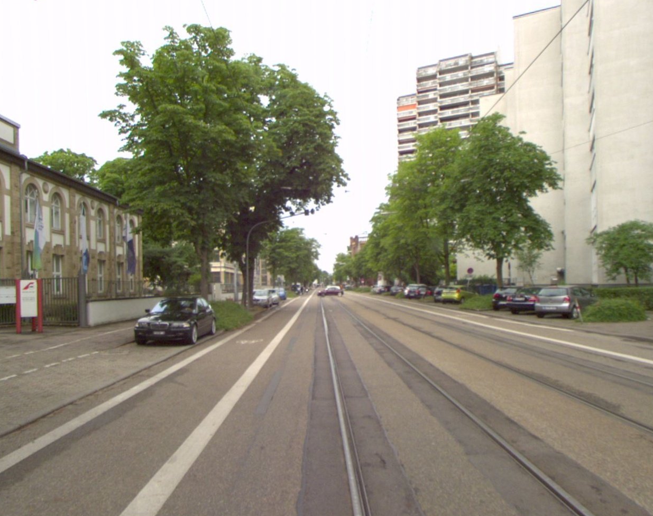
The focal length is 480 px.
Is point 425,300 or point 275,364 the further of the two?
point 425,300

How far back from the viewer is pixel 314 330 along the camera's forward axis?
17861 millimetres

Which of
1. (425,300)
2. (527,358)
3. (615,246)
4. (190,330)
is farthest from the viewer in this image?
(425,300)

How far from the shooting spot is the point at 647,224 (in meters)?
29.0

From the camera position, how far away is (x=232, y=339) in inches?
639

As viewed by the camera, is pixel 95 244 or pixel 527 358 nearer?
pixel 527 358

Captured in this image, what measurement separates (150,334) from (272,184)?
1672 centimetres

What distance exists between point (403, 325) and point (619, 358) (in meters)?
9.12

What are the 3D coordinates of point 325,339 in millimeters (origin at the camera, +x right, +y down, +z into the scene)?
(-35, 2536, 14588)

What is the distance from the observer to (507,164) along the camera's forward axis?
27.8 metres

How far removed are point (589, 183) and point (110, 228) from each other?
34.3 meters

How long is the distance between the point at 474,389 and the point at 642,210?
91.2ft

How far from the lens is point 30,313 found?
50.9 feet

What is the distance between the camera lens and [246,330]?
19.6 m

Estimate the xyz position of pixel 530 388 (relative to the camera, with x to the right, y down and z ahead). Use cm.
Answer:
(315, 204, 735)

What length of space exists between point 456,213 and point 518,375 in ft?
82.9

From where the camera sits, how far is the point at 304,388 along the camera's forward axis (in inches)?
304

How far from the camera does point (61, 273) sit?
27525 mm

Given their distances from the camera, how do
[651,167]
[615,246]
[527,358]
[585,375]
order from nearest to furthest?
1. [585,375]
2. [527,358]
3. [615,246]
4. [651,167]

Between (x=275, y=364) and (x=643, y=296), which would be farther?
(x=643, y=296)

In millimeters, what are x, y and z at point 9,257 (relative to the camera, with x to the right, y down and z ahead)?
(-15000, 43, 22614)

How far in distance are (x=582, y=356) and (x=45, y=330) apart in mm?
17515

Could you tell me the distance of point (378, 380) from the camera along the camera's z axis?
8213 millimetres
